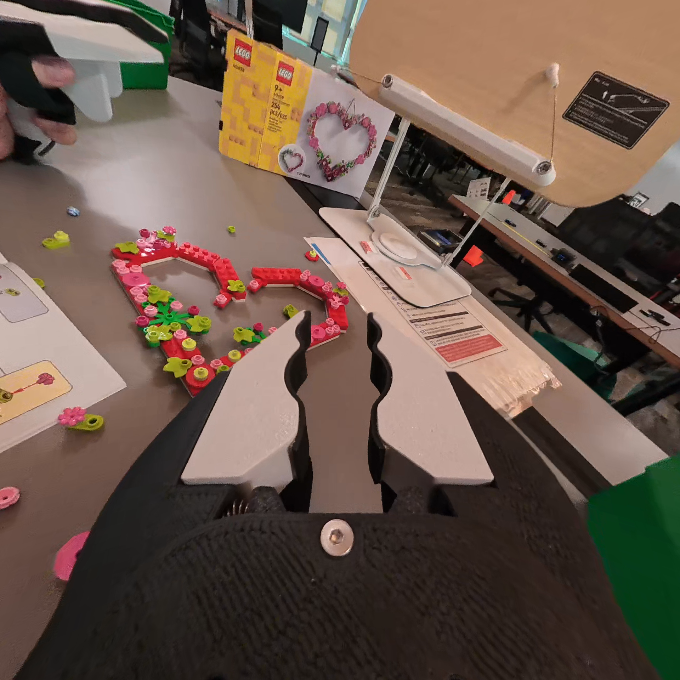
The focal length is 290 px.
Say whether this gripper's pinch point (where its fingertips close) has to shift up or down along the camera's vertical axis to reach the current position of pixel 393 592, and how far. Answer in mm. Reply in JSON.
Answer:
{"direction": "down", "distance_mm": 52}

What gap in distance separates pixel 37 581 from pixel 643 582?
11.95 inches

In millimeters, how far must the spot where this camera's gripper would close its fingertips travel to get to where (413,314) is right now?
200

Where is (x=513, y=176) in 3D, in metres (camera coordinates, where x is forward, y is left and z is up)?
(0.301, -0.183, 0.172)

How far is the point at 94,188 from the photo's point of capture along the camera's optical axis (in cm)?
27.3

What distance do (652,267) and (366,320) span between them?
332.9 cm

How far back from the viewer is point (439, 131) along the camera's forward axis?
1.041ft

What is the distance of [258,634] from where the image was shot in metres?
0.040

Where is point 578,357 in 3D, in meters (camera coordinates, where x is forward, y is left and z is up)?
(1.730, -1.446, -0.108)

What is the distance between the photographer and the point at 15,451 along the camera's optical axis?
12.9 centimetres

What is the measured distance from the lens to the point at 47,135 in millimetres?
243

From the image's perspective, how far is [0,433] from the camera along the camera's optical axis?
13.1 cm

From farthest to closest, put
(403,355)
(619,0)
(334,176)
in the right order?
(334,176), (619,0), (403,355)

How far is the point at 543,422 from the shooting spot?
28.8cm

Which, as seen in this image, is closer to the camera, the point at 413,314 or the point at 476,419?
the point at 476,419

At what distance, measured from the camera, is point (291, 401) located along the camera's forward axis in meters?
0.083

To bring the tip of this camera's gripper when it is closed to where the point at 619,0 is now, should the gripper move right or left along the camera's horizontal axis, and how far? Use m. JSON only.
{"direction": "right", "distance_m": 0.244}

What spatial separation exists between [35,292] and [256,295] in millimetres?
141

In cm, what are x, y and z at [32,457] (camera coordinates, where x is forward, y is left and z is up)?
(13.0, 14.0, -5.3)

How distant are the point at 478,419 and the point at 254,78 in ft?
1.621

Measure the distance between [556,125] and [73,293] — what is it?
443 mm

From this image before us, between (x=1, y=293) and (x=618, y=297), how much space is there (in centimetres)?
164.3

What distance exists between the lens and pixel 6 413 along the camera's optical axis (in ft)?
0.448

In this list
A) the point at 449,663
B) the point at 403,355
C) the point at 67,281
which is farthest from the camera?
the point at 67,281

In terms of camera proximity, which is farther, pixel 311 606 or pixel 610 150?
pixel 610 150

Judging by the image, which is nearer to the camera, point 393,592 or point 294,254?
point 393,592

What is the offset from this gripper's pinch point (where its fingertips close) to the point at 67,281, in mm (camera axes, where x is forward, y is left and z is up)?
(43, 187, 27)
